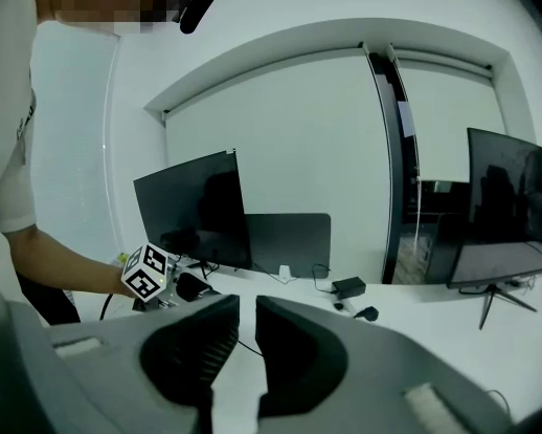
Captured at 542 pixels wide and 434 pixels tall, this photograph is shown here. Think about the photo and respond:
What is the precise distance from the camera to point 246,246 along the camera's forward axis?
0.472 meters

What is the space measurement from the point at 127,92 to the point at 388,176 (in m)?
1.587

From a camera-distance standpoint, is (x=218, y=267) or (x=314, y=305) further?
(x=218, y=267)

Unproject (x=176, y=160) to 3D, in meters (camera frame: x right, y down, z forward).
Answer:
(-0.646, -0.394, 0.933)

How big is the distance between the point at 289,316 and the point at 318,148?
709 mm

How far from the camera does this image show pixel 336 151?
0.639 metres

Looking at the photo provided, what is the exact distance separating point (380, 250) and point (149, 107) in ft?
5.366

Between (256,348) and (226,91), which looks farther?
(226,91)

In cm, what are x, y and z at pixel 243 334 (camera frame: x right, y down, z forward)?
(-6.2, 30.1, 34.3)

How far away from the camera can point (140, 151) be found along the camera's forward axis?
787mm

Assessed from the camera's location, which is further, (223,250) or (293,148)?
(293,148)

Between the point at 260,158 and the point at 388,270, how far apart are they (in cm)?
83.8

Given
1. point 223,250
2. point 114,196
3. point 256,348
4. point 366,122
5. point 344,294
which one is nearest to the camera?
point 256,348

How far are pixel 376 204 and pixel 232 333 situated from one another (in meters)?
0.731

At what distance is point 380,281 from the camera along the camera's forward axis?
2.216 ft

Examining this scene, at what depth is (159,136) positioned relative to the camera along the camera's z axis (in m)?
0.902

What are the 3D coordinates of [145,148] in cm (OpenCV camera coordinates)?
(-83.6, -47.6, 81.8)

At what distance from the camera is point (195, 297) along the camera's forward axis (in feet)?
1.030

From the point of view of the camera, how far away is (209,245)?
0.523 m

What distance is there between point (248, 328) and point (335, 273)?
1.723 feet

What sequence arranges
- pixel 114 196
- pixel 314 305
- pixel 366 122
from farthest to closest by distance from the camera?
pixel 114 196 → pixel 366 122 → pixel 314 305

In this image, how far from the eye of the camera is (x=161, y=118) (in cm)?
89.8

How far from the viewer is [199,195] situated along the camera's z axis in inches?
18.66
